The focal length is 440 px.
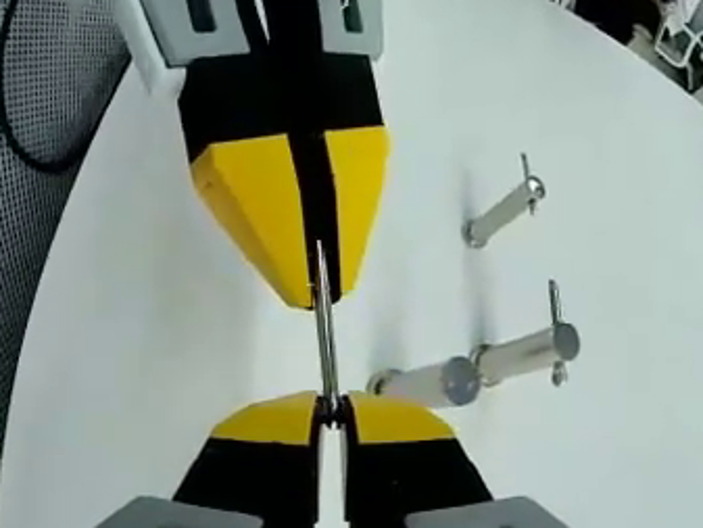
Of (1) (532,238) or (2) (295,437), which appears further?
(1) (532,238)

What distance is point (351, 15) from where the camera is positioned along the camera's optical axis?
0.117m

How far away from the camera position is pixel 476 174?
0.946ft

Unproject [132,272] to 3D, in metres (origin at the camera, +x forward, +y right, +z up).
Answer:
(0.189, -0.102, -0.006)

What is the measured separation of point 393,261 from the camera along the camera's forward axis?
24.1 cm

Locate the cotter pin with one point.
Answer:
[324, 318]

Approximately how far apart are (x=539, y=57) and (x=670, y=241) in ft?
0.766

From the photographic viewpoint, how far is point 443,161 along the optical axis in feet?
0.923

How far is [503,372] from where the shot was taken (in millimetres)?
212

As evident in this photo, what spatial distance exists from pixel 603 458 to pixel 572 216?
0.600ft

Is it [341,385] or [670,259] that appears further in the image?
[670,259]

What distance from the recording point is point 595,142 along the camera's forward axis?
1.203 ft

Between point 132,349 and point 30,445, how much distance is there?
0.228 feet

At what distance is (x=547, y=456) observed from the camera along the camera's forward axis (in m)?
0.234

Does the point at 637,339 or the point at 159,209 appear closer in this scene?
the point at 159,209

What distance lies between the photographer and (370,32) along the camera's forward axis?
0.118 meters

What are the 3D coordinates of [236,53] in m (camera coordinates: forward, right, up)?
(0.094, -0.027, 0.050)

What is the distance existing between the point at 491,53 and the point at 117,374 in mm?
381
